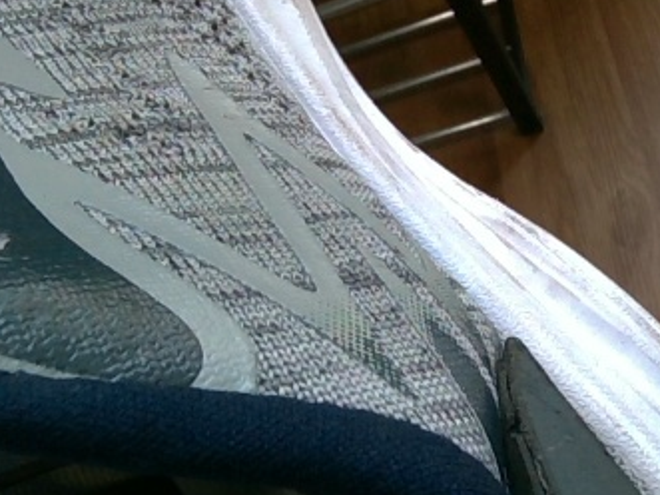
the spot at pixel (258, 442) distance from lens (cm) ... 6.5
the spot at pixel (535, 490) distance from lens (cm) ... 7.3
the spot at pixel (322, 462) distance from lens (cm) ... 6.5
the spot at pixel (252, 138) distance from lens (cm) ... 10.6
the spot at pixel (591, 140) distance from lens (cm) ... 59.2
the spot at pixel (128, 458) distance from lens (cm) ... 6.5
